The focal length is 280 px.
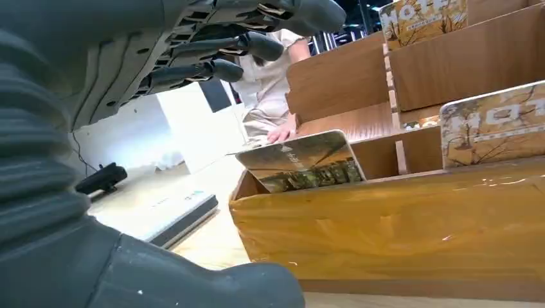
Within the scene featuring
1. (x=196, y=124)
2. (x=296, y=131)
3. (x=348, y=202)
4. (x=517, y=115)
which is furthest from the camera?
(x=196, y=124)

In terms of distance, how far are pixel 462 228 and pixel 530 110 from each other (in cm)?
5.8

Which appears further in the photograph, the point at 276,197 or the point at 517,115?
the point at 276,197

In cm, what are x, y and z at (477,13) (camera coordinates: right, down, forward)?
(14.4, -10.6, 19.9)

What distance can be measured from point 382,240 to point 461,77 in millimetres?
149

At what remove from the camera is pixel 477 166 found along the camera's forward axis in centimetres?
11.5

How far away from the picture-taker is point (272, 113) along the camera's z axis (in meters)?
0.964

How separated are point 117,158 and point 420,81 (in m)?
1.053

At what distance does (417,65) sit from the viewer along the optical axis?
0.214m

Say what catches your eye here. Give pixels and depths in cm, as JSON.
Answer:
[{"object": "card", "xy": [301, 161], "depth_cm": 13.5}]

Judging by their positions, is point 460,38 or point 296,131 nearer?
point 460,38

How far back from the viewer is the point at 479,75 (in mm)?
203

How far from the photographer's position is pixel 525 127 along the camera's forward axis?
0.098 meters

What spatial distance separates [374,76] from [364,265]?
0.567ft

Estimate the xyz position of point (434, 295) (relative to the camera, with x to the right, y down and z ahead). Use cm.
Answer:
(8.3, 7.3, 14.6)

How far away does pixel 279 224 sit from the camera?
0.529 ft

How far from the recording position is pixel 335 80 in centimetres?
26.7

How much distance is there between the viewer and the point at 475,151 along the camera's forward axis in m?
0.110
